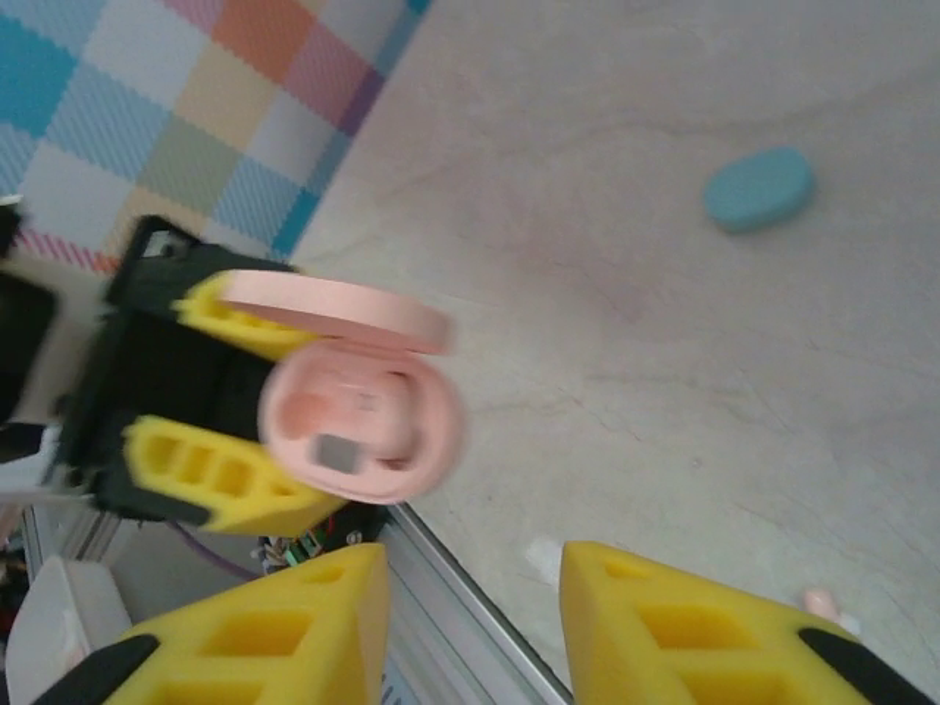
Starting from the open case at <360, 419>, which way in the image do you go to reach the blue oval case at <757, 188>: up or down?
Up.
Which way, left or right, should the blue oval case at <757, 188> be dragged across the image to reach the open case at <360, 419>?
Left.
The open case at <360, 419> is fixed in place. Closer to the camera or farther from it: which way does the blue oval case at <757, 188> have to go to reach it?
Closer.
